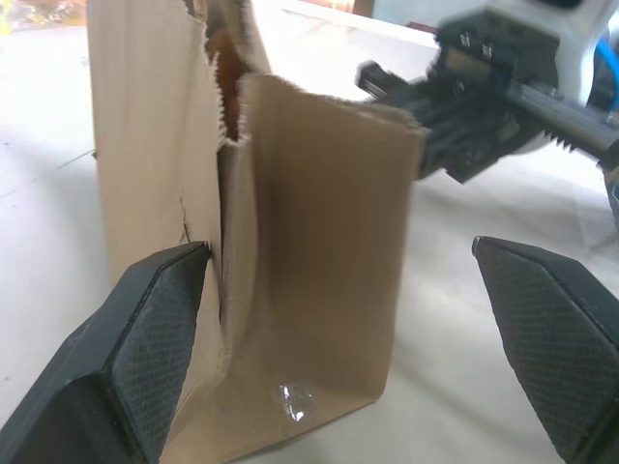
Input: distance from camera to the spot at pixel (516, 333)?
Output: 3.2 in
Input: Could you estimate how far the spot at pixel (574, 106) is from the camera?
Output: 5.1 in
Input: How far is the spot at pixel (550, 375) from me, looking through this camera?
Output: 2.8 in
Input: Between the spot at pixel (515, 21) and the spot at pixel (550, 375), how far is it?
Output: 5.1 in
